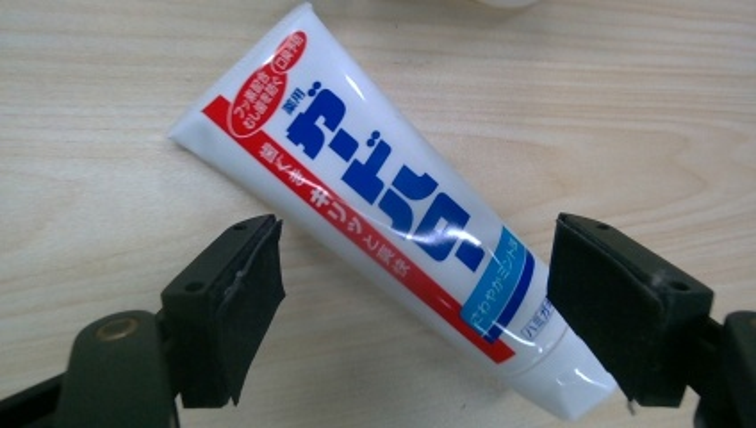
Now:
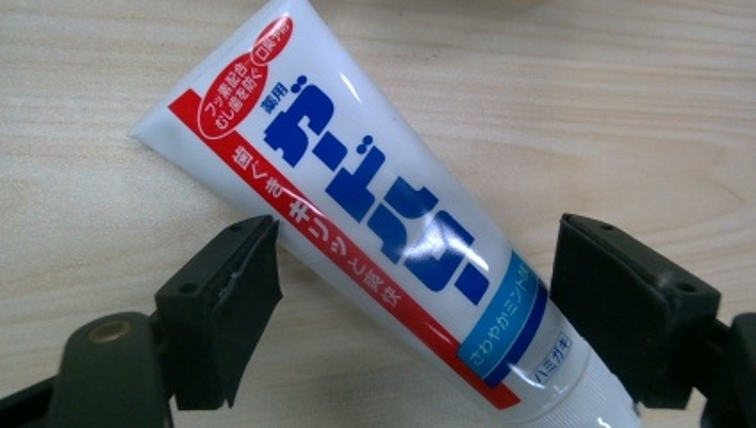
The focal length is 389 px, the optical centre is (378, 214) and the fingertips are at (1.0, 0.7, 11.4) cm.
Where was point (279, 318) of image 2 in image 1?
[299, 297]
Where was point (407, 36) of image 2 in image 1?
[403, 45]
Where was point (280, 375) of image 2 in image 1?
[302, 347]
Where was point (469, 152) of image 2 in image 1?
[461, 145]
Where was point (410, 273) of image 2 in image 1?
[417, 246]
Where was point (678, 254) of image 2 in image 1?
[651, 232]
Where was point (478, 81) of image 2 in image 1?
[467, 82]
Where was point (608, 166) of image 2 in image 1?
[585, 155]
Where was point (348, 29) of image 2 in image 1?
[352, 40]
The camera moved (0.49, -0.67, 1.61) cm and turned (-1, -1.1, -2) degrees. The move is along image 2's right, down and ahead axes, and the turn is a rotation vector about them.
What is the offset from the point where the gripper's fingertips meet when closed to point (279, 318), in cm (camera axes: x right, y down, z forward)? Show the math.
Match in image 1: (299, 297)
Lens distortion: small
Corrected for the turn = (299, 297) rotated by (1, 1.1, 2) degrees = (304, 287)
Shift in y = 287 - 318 = -31 px
Pixels from centre = 287 - 214 = 73 px
Depth = (focal length × move down - pixels from centre × move ahead) / shift = (389 × (-0.67) - 73 × 1.61) / (-31) = (-260.63 - 117.53) / (-31) = -378.16 / (-31) = 12.2 cm
Right of the camera = (x - centre x) × depth / focal length = (279 - 378) × 12.2 / 389 = -3.1 cm
Down from the camera = (y - centre y) × depth / focal length = (318 - 214) × 12.2 / 389 = 3.3 cm
From the fingertips = (right, down, depth) - fingertips = (-3.1, 3.3, 12.2) - (1.0, 0.7, 11.4) = (-4.1, 2.6, 0.8) cm
Between the fingers? no
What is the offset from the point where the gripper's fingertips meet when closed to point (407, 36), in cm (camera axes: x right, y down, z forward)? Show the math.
Match in image 1: (403, 45)
Lens distortion: small
Corrected for the turn = (403, 45) rotated by (1, 1.1, 2) degrees = (417, 38)
Shift in x = 417 - 407 = 10 px
Pixels from centre = 417 - 378 = 39 px
Depth = (focal length × move right - pixels from centre × move ahead) / shift = (389 × 0.49 - 39 × 1.61) / 10 = (190.61 - 62.79) / 10 = 127.82 / 10 = 12.8 cm
Right of the camera = (x - centre x) × depth / focal length = (407 - 378) × 12.8 / 389 = 1.0 cm
Down from the camera = (y - centre y) × depth / focal length = (36 - 214) × 12.8 / 389 = -5.9 cm
From the fingertips = (right, down, depth) - fingertips = (1.0, -5.9, 12.8) - (1.0, 0.7, 11.4) = (0.0, -6.6, 1.4) cm
Between the fingers? no
